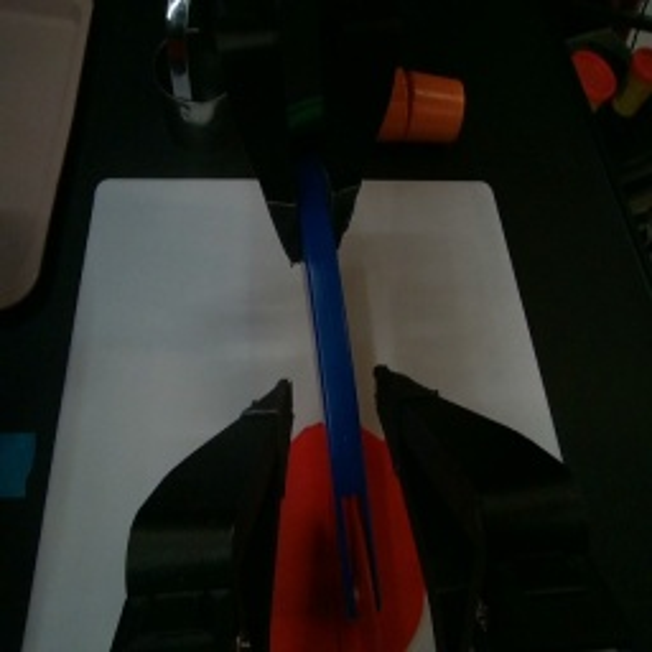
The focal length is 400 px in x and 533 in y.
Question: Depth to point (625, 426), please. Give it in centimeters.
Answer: around 25.1 cm

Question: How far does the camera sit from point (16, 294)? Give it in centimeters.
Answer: around 23.4 cm

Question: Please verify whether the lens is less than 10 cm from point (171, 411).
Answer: no

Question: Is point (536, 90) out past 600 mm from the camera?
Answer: no

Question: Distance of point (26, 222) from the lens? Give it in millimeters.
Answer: around 250 mm

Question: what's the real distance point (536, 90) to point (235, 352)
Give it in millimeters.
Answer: around 308 mm

